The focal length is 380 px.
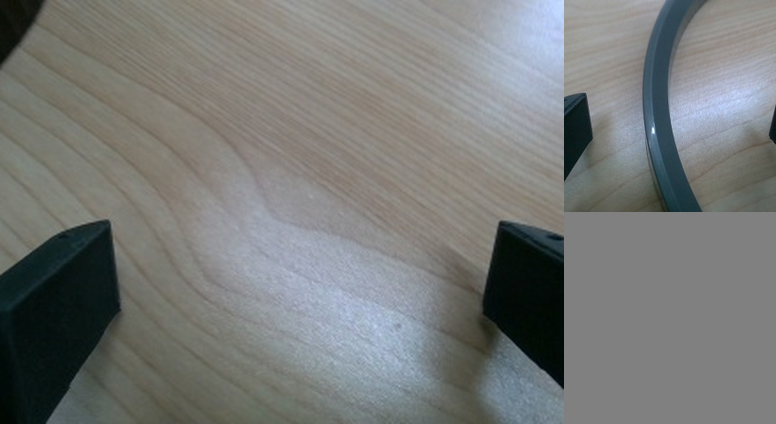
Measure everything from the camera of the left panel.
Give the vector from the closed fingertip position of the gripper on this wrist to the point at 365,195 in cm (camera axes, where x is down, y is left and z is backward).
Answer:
(-1.1, -2.1, -0.2)

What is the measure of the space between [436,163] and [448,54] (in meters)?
0.045

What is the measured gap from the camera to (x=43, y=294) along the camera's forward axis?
0.060m

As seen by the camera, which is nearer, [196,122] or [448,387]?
[448,387]

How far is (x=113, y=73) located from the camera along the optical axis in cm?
12.9

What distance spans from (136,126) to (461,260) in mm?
105

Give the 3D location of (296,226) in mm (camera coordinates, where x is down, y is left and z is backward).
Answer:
(4, -4, -110)

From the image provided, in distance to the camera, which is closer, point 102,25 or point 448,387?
point 448,387

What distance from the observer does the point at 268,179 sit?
0.378ft

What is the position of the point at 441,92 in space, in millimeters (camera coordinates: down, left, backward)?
(-40, -53, -130)

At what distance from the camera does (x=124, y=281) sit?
101mm

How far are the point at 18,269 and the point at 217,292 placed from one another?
1.92 inches

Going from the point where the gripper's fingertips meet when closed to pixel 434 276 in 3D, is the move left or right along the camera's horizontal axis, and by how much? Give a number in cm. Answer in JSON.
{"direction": "right", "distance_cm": 3.7}

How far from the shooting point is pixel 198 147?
11.9cm

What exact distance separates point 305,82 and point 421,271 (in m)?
0.071

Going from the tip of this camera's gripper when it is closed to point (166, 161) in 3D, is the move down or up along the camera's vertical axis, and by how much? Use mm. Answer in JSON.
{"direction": "up", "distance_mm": 22}

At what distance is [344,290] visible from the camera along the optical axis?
4.06 inches

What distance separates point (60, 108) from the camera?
122mm

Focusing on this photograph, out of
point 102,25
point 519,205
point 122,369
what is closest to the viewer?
point 122,369

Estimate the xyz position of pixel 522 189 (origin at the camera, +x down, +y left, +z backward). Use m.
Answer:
(-0.007, -0.072, -0.117)

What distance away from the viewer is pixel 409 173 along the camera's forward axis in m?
0.118

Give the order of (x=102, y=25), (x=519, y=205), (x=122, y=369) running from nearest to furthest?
(x=122, y=369), (x=519, y=205), (x=102, y=25)

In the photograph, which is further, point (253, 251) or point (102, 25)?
point (102, 25)

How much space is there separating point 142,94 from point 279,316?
0.279 ft

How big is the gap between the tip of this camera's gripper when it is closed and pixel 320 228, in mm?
8

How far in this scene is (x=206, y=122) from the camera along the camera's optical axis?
0.401 ft

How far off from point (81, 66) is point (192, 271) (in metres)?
0.085
